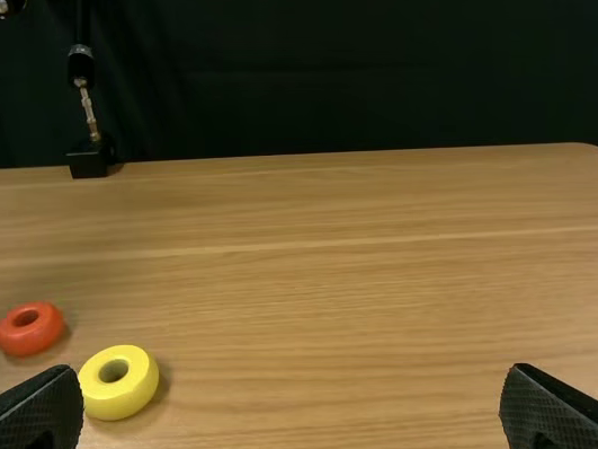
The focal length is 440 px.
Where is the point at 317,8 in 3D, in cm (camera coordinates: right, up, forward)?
(2.6, 31.4, 63.8)

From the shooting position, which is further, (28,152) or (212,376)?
(28,152)

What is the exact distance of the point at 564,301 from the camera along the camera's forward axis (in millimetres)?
346

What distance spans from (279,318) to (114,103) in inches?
20.31

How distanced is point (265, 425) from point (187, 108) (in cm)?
55.6

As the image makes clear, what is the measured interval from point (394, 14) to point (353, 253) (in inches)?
16.68

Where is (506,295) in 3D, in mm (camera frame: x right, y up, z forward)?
(166, -57, 353)

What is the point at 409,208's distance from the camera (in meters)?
0.481

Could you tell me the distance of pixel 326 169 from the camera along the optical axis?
0.576 m

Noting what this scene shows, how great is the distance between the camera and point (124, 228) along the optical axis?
45.5cm

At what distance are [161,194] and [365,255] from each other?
26.2 centimetres

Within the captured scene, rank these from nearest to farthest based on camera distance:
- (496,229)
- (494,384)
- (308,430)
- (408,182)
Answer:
(308,430) < (494,384) < (496,229) < (408,182)

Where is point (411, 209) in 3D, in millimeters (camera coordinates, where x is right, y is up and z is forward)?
(122, 16, 479)

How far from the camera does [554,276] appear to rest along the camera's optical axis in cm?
37.3

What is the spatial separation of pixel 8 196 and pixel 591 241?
2.124ft

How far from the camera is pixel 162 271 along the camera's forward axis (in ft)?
1.273

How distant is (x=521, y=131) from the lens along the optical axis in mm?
753

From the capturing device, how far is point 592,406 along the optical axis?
0.071 metres

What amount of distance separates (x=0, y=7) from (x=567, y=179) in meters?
0.674

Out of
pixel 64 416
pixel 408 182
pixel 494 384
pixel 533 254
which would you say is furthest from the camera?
pixel 408 182

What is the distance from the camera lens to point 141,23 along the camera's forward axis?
2.069ft

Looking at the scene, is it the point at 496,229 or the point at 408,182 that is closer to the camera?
the point at 496,229

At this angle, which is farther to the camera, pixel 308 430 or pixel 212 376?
pixel 212 376
